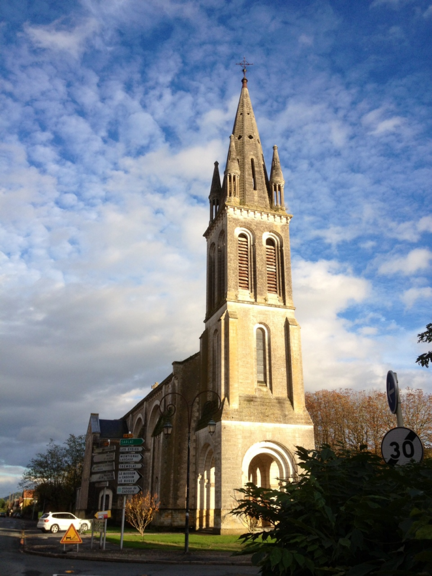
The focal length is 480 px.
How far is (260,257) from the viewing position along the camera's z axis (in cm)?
3222

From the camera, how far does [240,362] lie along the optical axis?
28781 mm

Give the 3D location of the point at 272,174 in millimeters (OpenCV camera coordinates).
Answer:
(4200, -8400, 35812)

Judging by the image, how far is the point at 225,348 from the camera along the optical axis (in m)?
29.0

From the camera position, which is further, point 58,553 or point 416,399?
point 416,399

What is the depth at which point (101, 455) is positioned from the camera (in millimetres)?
17891

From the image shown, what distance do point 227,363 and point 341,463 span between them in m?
24.6

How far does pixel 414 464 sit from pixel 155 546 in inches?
716

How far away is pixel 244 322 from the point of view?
30.0 m

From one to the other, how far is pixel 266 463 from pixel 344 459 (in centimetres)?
2675

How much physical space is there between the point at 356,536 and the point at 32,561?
1568 cm

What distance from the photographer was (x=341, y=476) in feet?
12.5

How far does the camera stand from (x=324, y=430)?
146ft

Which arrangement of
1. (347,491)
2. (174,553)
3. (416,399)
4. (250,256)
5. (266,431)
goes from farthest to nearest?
(416,399)
(250,256)
(266,431)
(174,553)
(347,491)

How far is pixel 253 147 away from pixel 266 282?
1177cm

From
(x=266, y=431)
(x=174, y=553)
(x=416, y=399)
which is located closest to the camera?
(x=174, y=553)

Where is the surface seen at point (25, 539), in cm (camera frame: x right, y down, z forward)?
(-1044, 1377, 2645)

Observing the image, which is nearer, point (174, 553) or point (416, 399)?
point (174, 553)

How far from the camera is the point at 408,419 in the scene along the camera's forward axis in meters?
39.5

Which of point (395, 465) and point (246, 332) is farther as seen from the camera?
point (246, 332)

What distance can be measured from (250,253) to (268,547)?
29.2m

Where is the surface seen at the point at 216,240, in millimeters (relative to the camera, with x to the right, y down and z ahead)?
(21, -3463, 34812)

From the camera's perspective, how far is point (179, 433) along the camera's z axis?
31203 mm
